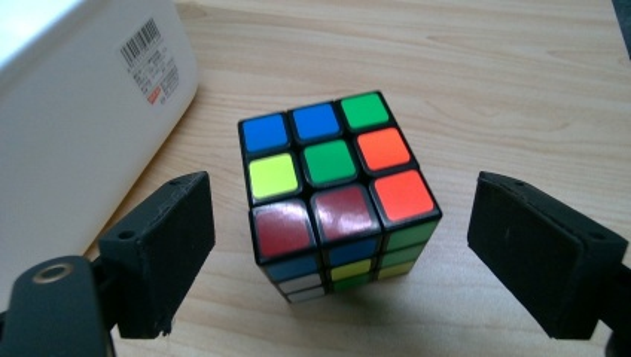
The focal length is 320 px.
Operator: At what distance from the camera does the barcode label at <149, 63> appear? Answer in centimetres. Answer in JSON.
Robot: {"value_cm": 15.1}
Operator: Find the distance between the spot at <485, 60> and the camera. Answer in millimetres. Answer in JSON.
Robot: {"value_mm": 208}
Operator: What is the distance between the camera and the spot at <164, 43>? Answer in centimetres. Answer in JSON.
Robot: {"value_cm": 15.6}
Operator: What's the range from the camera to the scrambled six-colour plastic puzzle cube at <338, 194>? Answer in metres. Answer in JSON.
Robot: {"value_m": 0.099}
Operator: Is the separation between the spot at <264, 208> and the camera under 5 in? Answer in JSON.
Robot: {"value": true}
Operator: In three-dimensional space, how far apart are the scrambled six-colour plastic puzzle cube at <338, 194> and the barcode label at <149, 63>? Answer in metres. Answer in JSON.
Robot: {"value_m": 0.115}
